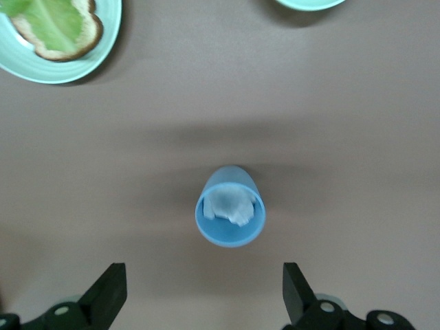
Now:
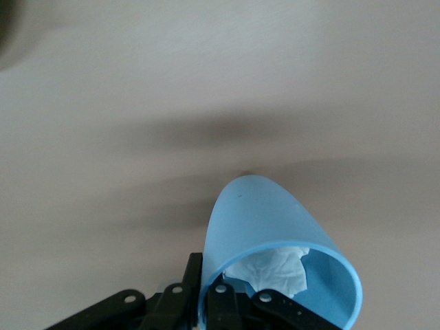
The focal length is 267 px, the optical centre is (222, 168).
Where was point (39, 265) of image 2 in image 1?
[104, 213]
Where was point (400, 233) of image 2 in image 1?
[349, 206]
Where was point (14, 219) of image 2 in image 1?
[93, 179]
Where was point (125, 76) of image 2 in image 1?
[180, 92]
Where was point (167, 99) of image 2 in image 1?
[205, 108]
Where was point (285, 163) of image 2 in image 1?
[276, 154]
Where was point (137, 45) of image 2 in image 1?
[190, 74]
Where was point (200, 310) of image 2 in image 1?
on the gripper
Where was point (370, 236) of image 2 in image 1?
[329, 207]
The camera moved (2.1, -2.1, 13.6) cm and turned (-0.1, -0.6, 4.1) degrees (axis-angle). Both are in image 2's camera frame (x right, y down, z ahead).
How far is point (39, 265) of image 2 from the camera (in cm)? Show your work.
In image 1: (104, 213)
Lens distortion: small
Without the rotation = (104, 213) rotated by (0.1, 0.6, -4.1) degrees = (111, 221)
Disparity in x = 111 − 39 = 72 px
Pixels from centre = 111 − 222 = -111 px
Depth = (focal length × move right − pixels from centre × move ahead) ÷ disparity = (267 × 2.1 − (-111) × 13.6) ÷ 72 = (560.7 − (-1509.6)) ÷ 72 = 2070.3 ÷ 72 = 28.8 cm
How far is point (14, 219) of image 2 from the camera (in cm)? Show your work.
In image 1: (93, 179)
Lens distortion: small
Without the rotation = (93, 179) rotated by (0.1, 0.6, -4.1) degrees = (98, 188)
Disparity in x = 98 − 14 = 84 px
Pixels from centre = 98 − 222 = -124 px
Depth = (focal length × move right − pixels from centre × move ahead) ÷ disparity = (267 × 2.1 − (-124) × 13.6) ÷ 84 = (560.7 − (-1686.4)) ÷ 84 = 2247.1 ÷ 84 = 26.8 cm
